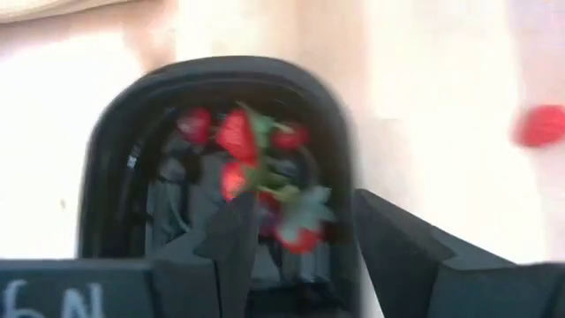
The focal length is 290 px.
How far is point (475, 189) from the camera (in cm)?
18.5
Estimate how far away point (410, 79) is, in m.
0.20
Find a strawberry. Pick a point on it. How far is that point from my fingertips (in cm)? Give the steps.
Where the fingertips would meet: pixel (309, 207), depth ~ 10.9 cm
Strawberry: pixel (540, 132), depth ~ 17.4 cm
Ahead = object depth - fingertip depth = 17.4 - 10.9 = 6.5 cm
Right of the fingertips ~ 14.9 cm
Down from the fingertips ~ -3.5 cm
Distance = sqrt(ahead**2 + right**2 + down**2) = sqrt(6.5**2 + 14.9**2 + (-3.5)**2) = 16.6 cm
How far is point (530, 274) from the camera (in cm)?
3.8
